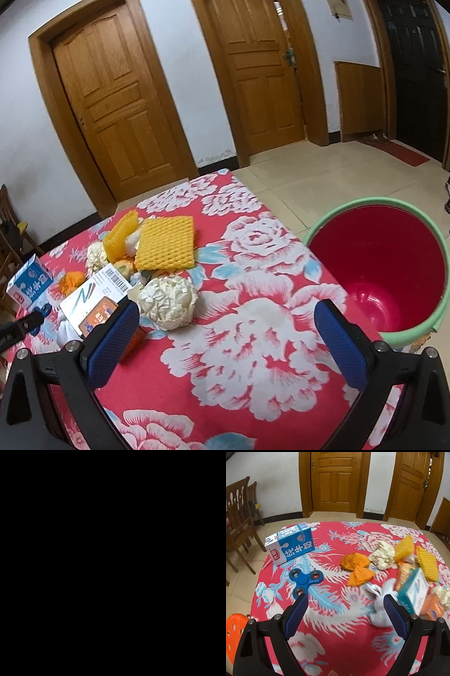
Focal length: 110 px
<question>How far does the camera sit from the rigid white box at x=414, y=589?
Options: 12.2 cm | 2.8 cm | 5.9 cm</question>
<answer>12.2 cm</answer>
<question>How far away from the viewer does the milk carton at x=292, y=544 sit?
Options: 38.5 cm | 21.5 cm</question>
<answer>21.5 cm</answer>
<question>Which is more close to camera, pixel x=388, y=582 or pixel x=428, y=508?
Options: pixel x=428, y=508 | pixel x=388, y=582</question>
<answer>pixel x=388, y=582</answer>
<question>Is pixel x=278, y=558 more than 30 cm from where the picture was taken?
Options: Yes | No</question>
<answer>No</answer>
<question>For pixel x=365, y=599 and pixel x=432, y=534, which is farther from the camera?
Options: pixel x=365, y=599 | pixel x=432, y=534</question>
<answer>pixel x=432, y=534</answer>
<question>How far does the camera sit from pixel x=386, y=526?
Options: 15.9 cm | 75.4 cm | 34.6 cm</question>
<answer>34.6 cm</answer>
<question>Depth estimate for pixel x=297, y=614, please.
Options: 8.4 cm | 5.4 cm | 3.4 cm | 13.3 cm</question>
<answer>8.4 cm</answer>
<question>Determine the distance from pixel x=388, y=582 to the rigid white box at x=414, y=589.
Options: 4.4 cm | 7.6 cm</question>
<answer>4.4 cm</answer>
